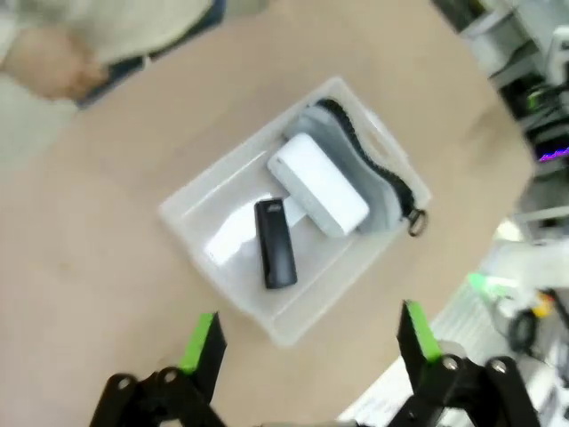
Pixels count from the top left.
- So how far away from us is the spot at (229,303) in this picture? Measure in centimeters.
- 41.3 cm, roughly.
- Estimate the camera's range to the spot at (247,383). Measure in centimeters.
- 40.9 cm or so.
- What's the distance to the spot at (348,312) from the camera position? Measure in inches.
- Roughly 18.2 in.
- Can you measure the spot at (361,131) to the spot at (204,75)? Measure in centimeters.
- Approximately 24.3 cm.
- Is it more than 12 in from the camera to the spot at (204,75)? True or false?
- True
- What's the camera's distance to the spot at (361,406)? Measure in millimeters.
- Maybe 538 mm.
